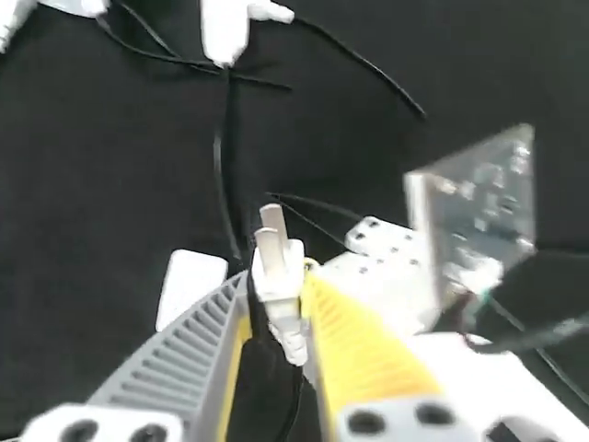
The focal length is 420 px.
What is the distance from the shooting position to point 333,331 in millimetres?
103

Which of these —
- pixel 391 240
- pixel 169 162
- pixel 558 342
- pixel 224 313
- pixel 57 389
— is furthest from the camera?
pixel 558 342

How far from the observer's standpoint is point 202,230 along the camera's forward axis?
0.267m

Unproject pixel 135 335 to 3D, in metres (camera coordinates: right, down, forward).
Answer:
(-0.087, 0.070, 0.246)

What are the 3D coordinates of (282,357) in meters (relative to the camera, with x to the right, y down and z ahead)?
(-0.001, 0.091, 0.268)

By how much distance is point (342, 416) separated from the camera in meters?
0.074

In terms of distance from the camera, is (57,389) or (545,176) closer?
(57,389)

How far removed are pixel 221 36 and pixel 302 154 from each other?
0.306 feet

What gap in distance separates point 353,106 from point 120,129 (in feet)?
0.542

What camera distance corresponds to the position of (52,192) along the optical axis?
24.5 centimetres

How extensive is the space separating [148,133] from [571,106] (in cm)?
36.9

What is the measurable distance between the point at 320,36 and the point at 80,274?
23.4 cm

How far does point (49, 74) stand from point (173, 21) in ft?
0.283

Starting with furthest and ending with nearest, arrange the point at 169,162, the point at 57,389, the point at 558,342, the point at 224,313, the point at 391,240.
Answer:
the point at 558,342, the point at 169,162, the point at 57,389, the point at 391,240, the point at 224,313

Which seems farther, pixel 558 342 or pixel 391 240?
pixel 558 342

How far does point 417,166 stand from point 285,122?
4.26 inches

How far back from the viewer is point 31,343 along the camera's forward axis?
0.230 metres

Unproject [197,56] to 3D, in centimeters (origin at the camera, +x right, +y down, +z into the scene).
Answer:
(-5.9, -10.8, 28.4)

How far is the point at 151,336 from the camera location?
9.77 inches

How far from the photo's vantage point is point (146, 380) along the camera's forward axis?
0.084 m

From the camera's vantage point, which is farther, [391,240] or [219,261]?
[219,261]

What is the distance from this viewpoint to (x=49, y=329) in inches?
9.18

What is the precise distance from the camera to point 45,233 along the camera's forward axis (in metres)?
0.240
